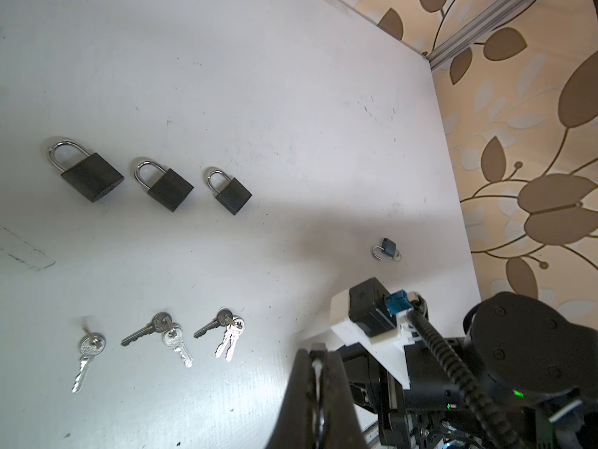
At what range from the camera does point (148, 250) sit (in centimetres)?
25.4

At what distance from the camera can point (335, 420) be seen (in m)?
0.062

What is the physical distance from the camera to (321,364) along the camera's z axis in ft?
0.279

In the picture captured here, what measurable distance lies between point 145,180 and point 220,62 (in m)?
0.178

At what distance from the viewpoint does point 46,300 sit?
0.213m

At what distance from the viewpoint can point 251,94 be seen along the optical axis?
34.9 centimetres

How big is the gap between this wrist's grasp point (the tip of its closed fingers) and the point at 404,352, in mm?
162

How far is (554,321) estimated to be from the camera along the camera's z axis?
0.479ft

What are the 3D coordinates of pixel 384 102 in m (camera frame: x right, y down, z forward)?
(0.185, -0.245, 0.522)

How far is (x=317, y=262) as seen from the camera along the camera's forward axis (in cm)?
35.4

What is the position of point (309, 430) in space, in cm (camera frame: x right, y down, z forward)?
(0.3, 4.8, 6.3)

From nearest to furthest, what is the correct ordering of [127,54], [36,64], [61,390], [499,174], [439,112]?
[61,390] < [36,64] < [127,54] < [499,174] < [439,112]

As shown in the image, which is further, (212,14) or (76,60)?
(212,14)

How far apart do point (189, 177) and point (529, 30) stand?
813 mm

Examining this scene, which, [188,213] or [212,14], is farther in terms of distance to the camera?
[212,14]

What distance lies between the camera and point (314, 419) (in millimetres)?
68

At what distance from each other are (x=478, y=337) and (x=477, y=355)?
11mm

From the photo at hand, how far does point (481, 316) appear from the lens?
0.162m

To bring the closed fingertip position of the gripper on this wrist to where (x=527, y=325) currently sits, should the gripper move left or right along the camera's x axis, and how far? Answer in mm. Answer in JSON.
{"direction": "right", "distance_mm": 142}

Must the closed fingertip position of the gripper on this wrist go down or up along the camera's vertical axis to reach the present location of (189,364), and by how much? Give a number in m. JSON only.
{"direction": "down", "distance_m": 0.076}

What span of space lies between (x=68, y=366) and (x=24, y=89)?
217mm

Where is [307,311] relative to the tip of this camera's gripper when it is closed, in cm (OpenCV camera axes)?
(0.5, 5.7, 23.7)

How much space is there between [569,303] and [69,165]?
0.872m

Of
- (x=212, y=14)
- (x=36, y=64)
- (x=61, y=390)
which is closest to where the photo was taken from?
(x=61, y=390)

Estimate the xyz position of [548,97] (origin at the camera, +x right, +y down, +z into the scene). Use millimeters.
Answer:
(571, -271, 522)

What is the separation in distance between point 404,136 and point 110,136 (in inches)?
20.34

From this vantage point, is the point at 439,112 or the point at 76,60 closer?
the point at 76,60
